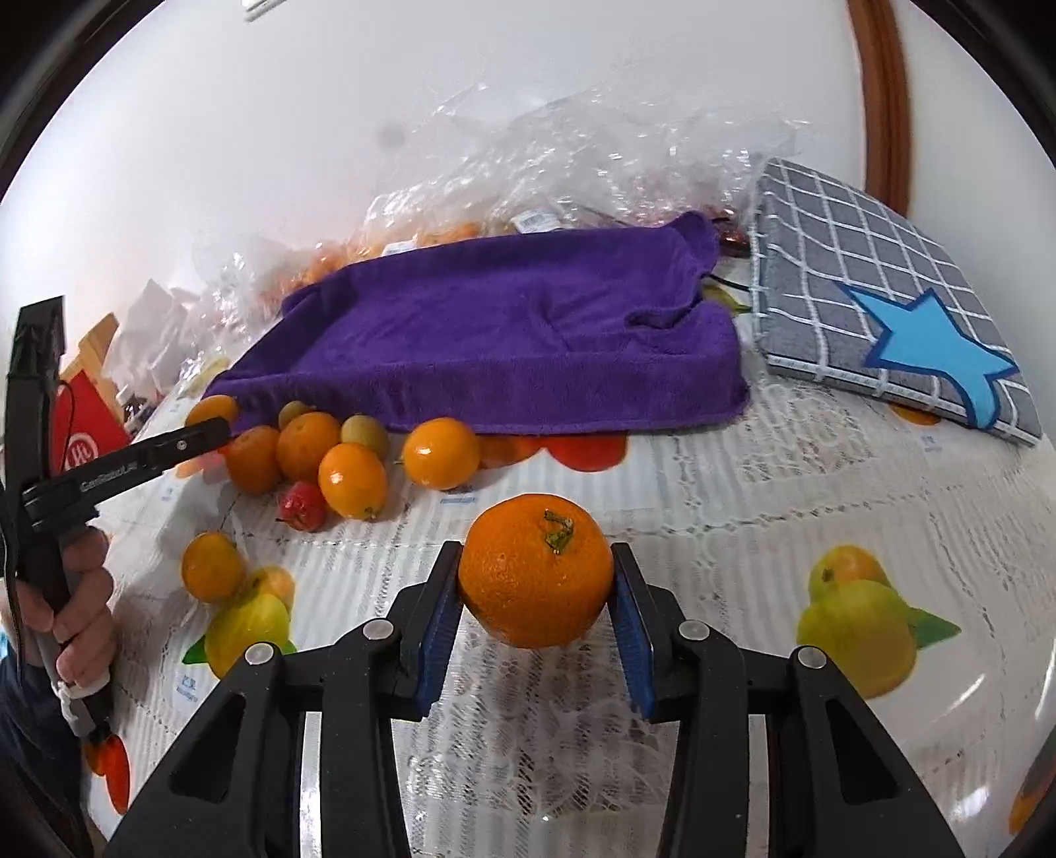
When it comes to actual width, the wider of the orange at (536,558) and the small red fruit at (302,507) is the orange.
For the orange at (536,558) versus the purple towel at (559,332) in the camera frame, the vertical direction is down.
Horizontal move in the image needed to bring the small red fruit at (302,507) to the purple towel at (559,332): right.
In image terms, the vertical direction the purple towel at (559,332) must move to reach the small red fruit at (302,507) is down.
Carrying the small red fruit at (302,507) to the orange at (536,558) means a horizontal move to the right in the frame.
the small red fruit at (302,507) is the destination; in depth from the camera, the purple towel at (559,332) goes closer
